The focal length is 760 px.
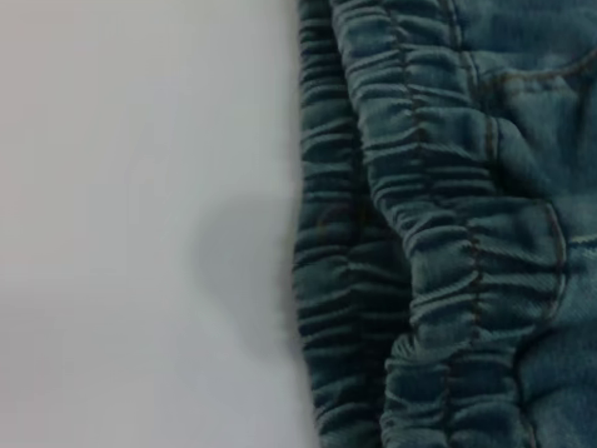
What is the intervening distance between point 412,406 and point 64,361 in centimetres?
12.6

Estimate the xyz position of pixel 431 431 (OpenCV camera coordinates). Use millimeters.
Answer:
(46, 71, 260)

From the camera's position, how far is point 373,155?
290 millimetres

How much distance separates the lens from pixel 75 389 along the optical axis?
273 mm

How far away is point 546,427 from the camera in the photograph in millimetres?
265

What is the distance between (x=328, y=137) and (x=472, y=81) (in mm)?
63

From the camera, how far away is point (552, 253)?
10.70 inches

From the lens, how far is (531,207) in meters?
0.28

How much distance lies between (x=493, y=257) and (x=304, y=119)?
0.317ft

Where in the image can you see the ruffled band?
(439,258)

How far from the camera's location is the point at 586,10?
34.3cm

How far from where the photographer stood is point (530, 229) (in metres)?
0.28

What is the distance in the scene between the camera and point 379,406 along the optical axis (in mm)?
273

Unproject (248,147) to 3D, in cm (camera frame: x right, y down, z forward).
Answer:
(-2.1, -3.2, 31.4)

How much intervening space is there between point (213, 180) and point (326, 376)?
3.59 inches
